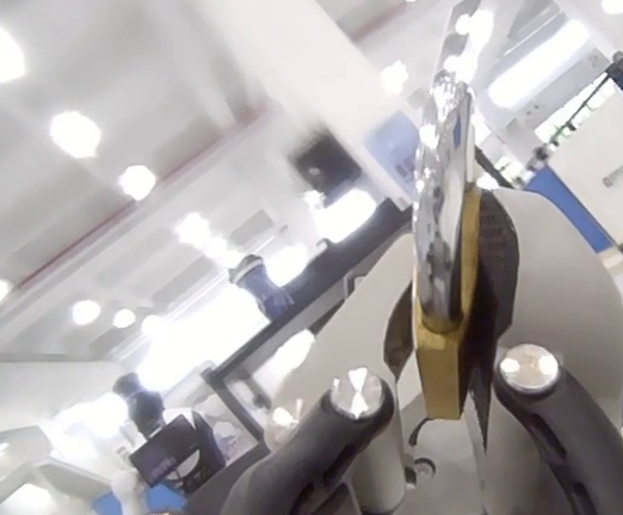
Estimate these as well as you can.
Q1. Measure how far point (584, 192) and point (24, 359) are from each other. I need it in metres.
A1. 5.763 metres

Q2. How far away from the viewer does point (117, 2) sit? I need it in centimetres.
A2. 391.2 centimetres

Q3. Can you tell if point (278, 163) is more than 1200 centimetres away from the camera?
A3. Nope

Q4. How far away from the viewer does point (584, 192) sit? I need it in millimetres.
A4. 4048 millimetres

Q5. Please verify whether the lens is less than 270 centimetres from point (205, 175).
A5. Nope

